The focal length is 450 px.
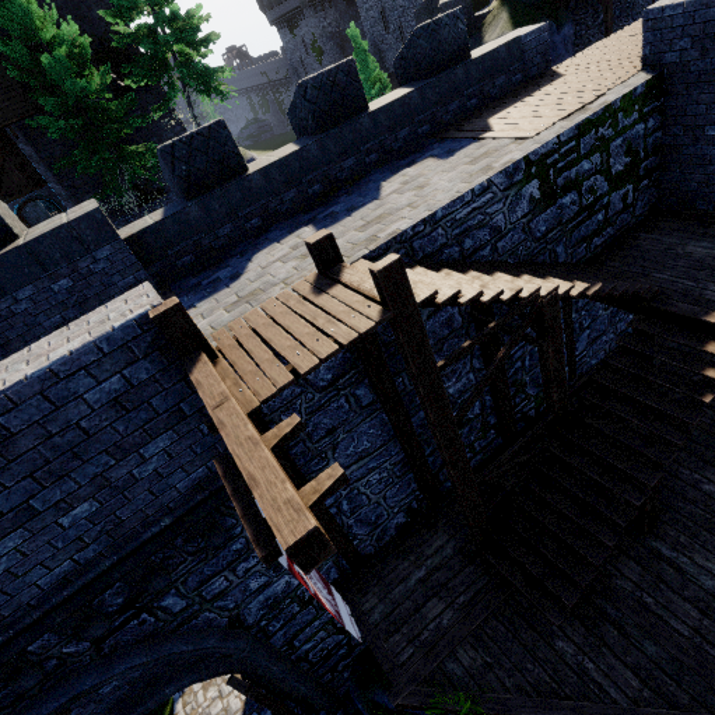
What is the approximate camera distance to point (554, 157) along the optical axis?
25.9ft

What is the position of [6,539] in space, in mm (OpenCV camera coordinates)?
(-3964, 2073, 5265)

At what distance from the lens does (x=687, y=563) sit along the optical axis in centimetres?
722

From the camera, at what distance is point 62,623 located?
20.1 feet

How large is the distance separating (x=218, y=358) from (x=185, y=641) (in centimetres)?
542

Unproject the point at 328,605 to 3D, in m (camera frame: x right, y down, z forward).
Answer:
(-0.27, 2.30, 4.10)

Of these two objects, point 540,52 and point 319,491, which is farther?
point 540,52

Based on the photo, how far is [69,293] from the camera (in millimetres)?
7883

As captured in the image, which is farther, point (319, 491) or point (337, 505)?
point (337, 505)

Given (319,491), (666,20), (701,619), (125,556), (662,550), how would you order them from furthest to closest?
(666,20)
(662,550)
(701,619)
(125,556)
(319,491)

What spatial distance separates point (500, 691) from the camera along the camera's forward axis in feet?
22.6

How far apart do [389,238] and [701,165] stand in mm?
7077

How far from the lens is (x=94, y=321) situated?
540 cm

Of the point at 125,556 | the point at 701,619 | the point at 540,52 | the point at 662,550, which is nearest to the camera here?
the point at 125,556

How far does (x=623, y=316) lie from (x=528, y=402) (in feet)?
11.6

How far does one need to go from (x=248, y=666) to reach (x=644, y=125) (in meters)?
14.3

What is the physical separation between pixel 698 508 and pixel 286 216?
9.79 m

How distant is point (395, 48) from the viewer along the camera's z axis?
42.6 metres

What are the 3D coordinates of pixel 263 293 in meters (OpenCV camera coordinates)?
(-1.41, -0.97, 6.97)

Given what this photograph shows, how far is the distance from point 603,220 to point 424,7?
23735mm

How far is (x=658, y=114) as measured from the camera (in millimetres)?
8841

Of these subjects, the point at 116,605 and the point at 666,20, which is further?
the point at 666,20

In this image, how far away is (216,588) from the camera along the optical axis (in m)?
7.73
